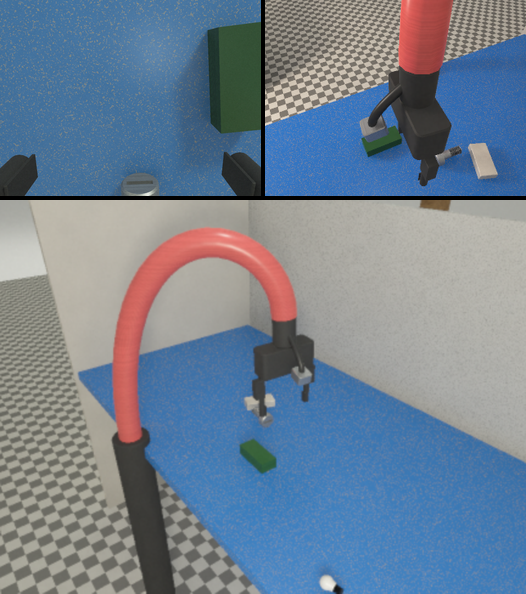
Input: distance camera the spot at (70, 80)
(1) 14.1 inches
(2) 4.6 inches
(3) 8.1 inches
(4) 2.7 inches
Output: (3) 8.1 inches
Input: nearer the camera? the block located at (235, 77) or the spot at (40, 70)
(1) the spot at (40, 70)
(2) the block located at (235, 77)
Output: (2) the block located at (235, 77)
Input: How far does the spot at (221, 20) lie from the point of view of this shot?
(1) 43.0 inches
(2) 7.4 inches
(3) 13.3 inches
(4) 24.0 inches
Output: (2) 7.4 inches
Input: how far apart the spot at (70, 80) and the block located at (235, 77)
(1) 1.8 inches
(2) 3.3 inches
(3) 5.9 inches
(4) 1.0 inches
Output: (3) 5.9 inches
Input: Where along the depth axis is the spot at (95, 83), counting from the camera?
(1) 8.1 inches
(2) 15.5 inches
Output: (1) 8.1 inches
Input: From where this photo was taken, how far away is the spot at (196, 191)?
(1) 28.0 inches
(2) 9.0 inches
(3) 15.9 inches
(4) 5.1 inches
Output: (2) 9.0 inches
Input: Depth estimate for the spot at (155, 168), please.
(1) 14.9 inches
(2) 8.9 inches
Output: (2) 8.9 inches
